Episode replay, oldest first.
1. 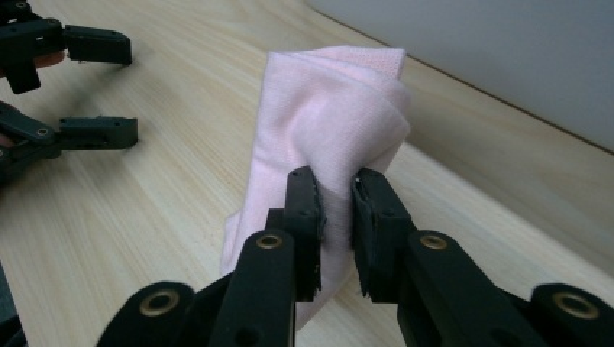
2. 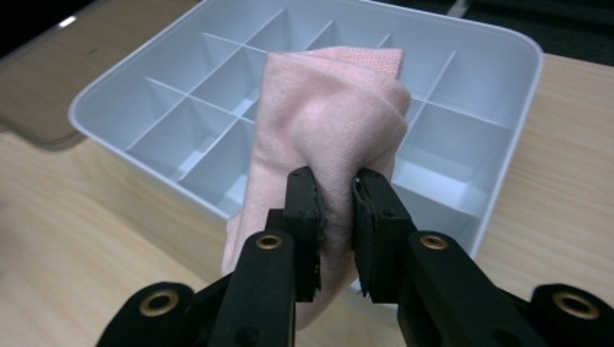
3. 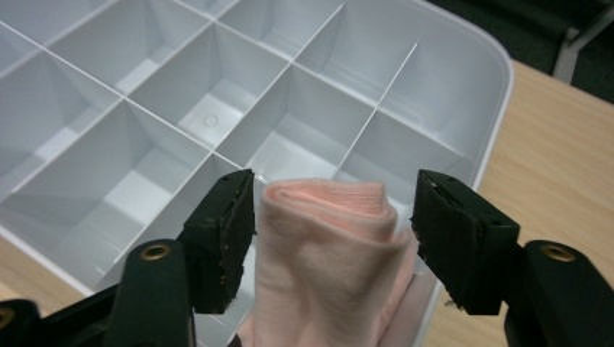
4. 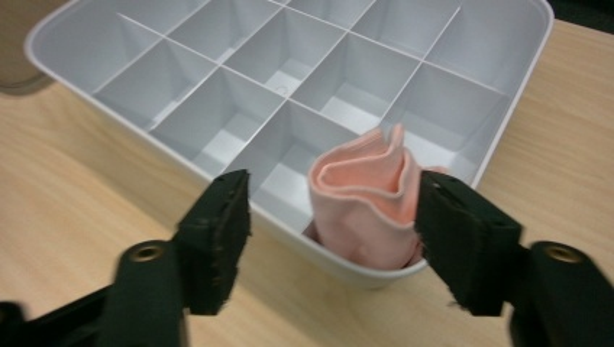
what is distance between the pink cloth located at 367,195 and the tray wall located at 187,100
About 144 mm
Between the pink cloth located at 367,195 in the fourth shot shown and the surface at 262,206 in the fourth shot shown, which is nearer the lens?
The pink cloth located at 367,195 in the fourth shot shown
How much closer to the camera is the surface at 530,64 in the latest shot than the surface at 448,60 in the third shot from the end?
70 mm
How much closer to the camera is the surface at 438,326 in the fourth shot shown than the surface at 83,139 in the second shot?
146 mm
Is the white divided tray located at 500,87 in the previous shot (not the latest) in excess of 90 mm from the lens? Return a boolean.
True
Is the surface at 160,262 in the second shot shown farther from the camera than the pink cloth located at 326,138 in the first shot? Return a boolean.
True
